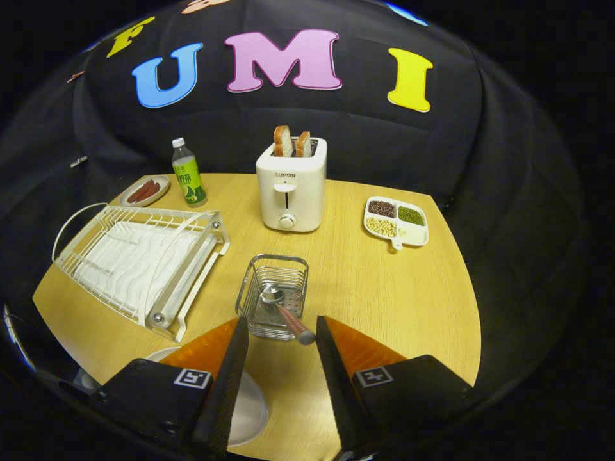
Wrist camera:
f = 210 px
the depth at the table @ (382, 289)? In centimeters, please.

31.7 centimeters

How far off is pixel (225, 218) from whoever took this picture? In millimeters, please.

457 millimeters

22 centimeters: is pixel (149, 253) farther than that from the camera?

yes

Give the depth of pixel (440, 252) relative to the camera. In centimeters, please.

38.8 centimeters

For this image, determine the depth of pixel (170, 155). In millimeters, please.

643 millimeters

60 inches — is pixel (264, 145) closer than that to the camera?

yes

